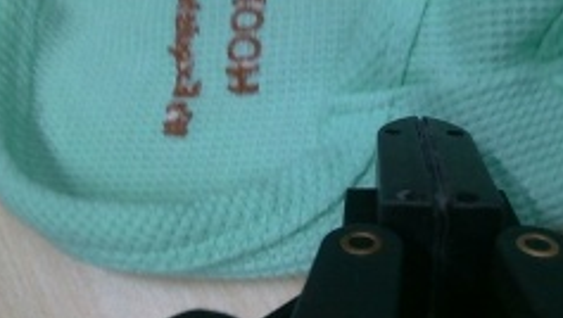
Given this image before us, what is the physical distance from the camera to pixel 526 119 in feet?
0.295

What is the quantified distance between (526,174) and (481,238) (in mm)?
25

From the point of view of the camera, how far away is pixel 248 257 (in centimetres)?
10.0

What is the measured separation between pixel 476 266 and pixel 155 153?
0.094m

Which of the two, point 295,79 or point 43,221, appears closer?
point 295,79

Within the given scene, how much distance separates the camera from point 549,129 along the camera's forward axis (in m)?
0.088

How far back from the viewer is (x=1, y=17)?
170 millimetres

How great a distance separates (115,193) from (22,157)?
29 millimetres

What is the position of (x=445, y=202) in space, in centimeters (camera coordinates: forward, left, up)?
(7.0, -2.3, -0.6)

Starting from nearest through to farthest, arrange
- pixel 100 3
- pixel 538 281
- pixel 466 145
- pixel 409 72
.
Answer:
pixel 538 281
pixel 466 145
pixel 409 72
pixel 100 3

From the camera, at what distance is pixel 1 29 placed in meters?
0.168

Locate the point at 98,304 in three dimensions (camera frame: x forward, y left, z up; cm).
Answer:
(13.2, 4.2, -3.4)

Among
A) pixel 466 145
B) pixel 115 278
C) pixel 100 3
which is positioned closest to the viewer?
pixel 466 145

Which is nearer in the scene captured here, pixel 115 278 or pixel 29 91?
pixel 115 278

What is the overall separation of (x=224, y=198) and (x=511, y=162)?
0.056m

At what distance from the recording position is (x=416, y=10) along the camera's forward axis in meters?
0.105

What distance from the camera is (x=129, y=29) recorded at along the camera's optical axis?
5.88 inches

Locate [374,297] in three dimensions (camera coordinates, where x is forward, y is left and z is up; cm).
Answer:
(5.9, -1.1, -1.6)

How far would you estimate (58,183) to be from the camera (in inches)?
5.76

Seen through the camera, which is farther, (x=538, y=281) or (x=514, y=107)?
(x=514, y=107)

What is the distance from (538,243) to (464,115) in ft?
0.114

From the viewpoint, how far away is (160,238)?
4.85 inches

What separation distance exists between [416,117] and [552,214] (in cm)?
3.0
